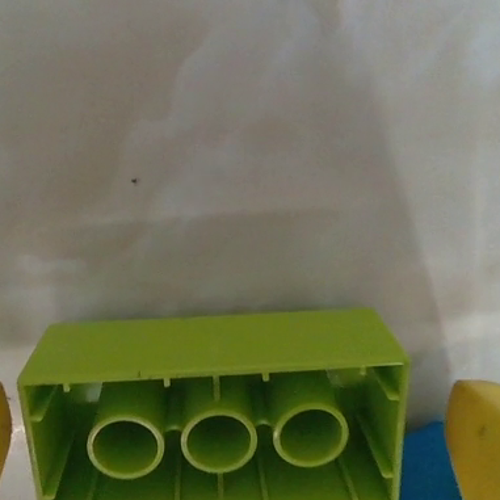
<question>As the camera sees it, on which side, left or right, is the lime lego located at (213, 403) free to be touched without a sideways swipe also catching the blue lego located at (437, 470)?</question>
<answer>left</answer>
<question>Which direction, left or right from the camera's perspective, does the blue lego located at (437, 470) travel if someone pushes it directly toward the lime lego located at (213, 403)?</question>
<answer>left</answer>
